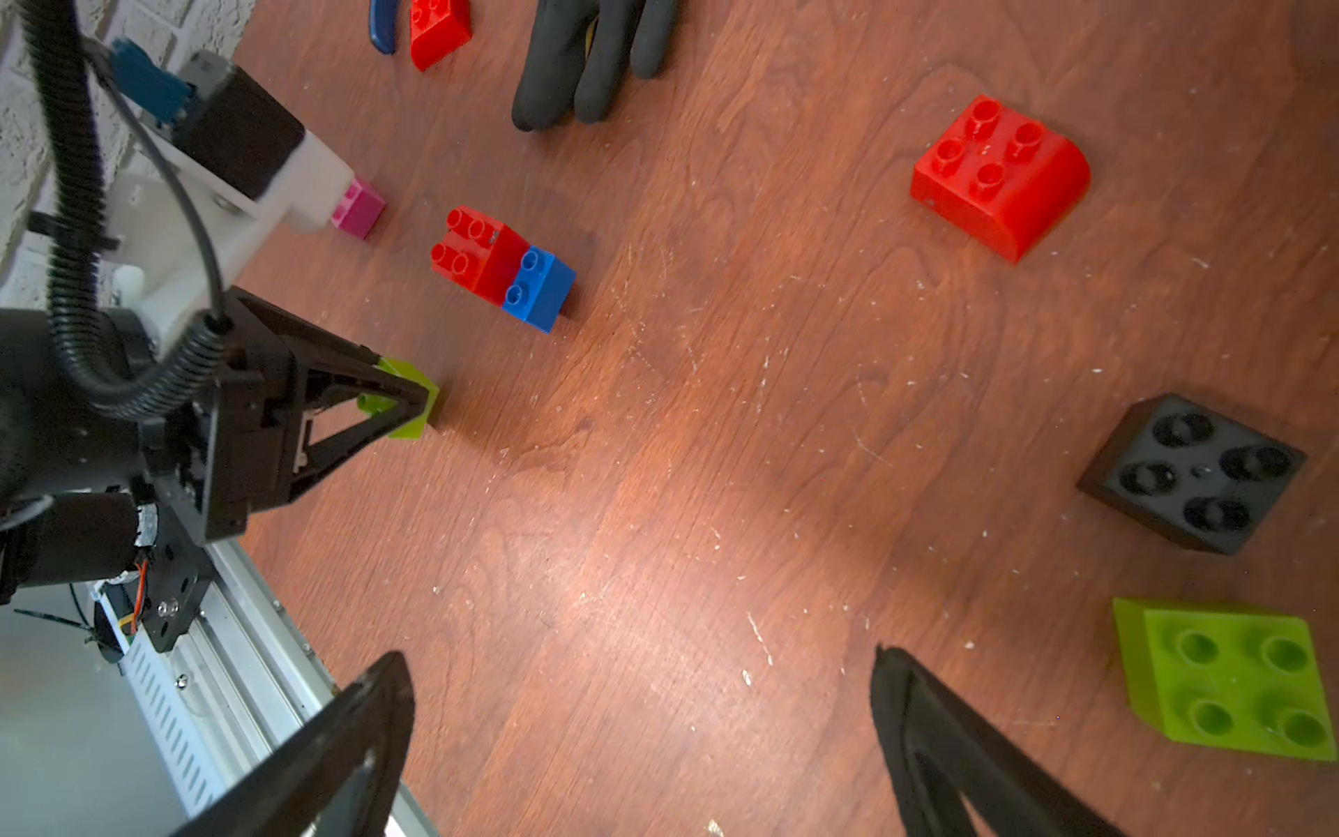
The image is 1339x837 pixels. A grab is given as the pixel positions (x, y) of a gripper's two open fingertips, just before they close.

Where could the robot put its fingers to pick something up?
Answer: [[935, 246], [1051, 122]]

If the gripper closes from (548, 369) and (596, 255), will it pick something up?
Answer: No

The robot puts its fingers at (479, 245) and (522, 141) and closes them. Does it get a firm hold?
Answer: No

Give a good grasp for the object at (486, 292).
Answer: [[490, 329], [540, 222]]

